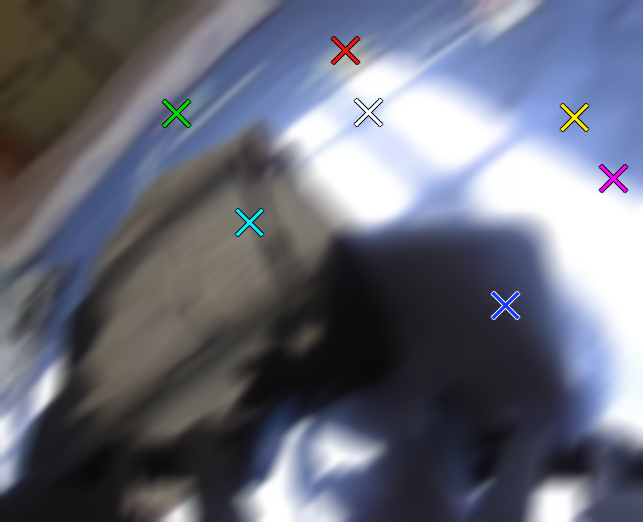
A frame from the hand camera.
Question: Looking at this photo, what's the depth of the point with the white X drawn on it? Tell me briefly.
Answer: 31.7 centimeters from the camera.

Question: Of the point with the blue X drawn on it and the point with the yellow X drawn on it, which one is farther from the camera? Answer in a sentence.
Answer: The point with the yellow X drawn on it lies farther out.

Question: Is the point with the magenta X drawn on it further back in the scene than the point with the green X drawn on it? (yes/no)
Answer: no

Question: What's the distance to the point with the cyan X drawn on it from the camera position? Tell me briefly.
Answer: Close to 23.5 centimeters.

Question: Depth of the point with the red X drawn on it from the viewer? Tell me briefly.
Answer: 44.0 centimeters, roughly.

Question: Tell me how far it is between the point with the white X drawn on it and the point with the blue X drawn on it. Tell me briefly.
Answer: Around 20.7 centimeters.

